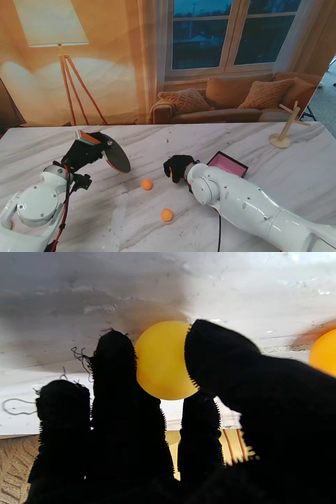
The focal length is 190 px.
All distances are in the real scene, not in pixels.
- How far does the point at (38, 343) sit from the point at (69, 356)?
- Between the point at (69, 356) and the point at (38, 343), the distance is 1.9 cm.
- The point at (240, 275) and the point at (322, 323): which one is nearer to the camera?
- For the point at (240, 275) versus the point at (322, 323), closer to the camera is the point at (240, 275).
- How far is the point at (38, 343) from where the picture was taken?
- The point at (38, 343) is at a depth of 9.9 cm.
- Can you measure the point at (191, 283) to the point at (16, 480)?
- The estimated distance from the point at (16, 480) to the point at (191, 283) is 45.3 cm.
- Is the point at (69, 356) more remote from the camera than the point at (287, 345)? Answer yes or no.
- No.
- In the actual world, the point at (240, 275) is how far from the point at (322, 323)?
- From the point at (240, 275) to the point at (322, 323) it is 8.0 cm.
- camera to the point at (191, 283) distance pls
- The distance between the lens and the point at (191, 283) is 8.1 cm.
